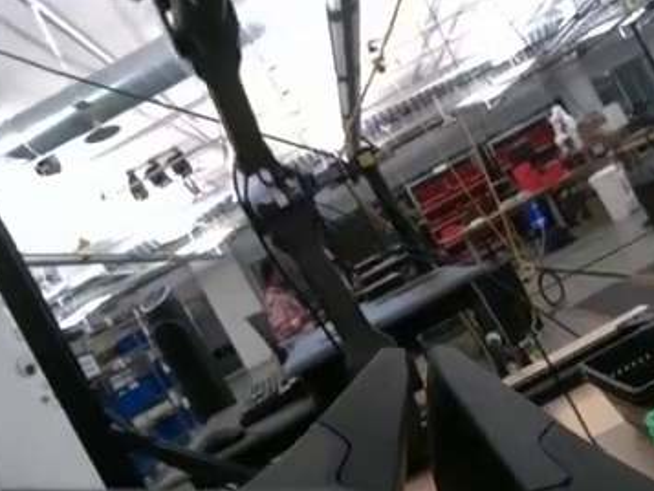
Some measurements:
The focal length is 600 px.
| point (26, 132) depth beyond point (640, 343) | 3.9m |
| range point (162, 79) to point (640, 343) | 4.4m |
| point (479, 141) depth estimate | 5.1m |
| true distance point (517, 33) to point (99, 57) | 3.3m |
